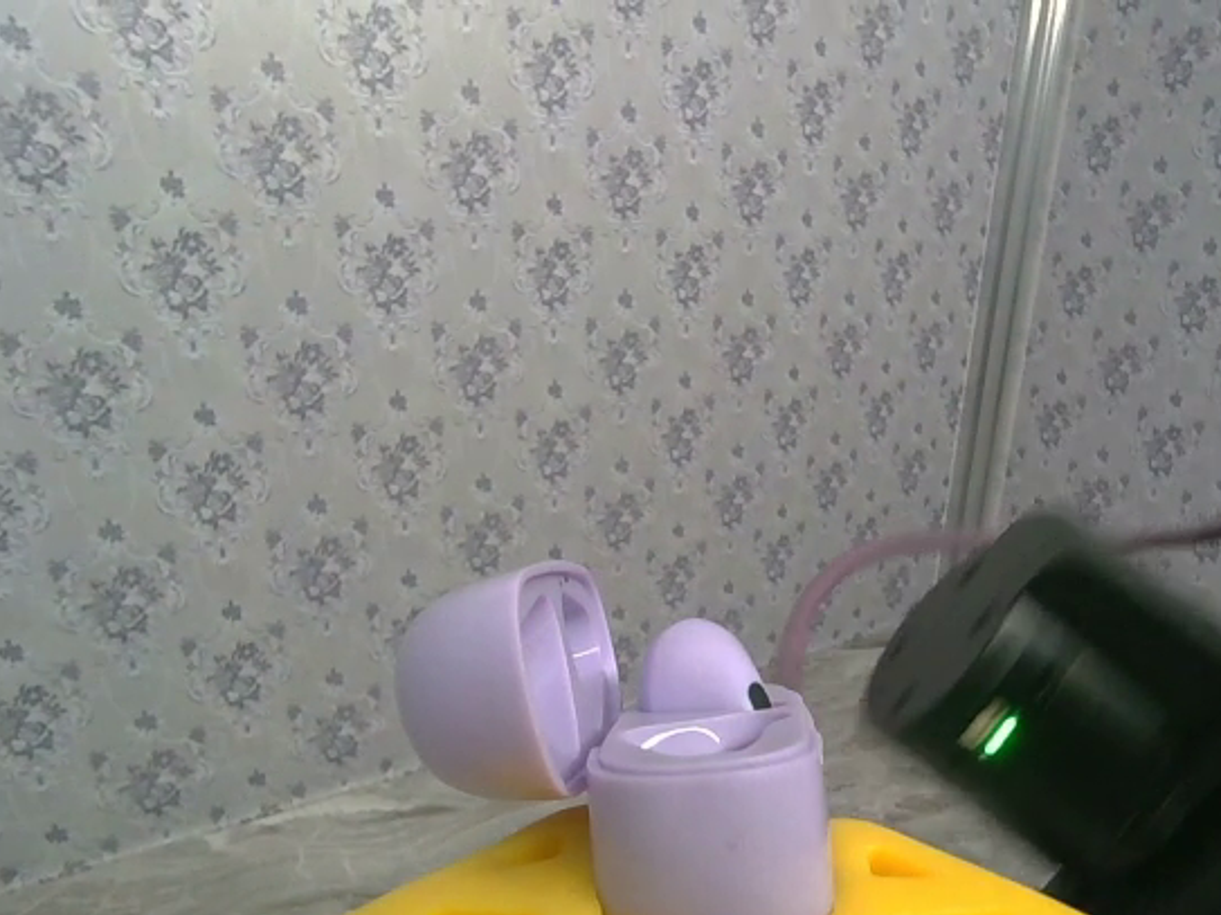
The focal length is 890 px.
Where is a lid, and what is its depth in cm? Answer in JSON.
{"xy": [509, 695], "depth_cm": 7.0}
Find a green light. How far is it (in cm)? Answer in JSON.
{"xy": [1004, 729], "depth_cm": 18.8}
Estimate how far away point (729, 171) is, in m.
0.691
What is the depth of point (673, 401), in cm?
72.4
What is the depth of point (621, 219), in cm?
65.1
